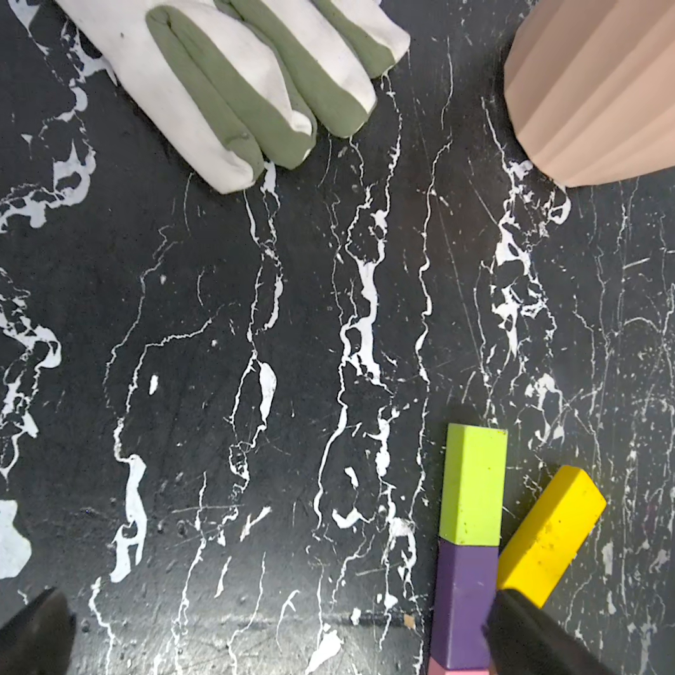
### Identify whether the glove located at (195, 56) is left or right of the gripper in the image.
Left.

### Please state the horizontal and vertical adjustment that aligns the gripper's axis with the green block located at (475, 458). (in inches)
Right: 4.0 in and down: 2.2 in.

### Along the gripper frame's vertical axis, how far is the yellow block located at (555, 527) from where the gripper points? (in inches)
Down: 4.0 in.

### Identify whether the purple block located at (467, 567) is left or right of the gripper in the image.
Right.

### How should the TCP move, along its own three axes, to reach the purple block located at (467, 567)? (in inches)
Right: 3.8 in, down: 4.0 in and forward: 3.8 in.

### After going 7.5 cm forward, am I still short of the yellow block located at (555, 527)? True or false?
True.

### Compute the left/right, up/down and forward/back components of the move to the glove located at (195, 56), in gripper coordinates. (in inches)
Left: 1.7 in, up: 4.8 in and forward: 7.1 in.

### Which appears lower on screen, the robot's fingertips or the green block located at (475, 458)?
The robot's fingertips.

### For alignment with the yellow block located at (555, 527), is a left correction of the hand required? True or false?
False.

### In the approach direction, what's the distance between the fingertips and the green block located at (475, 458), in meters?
0.126 m.

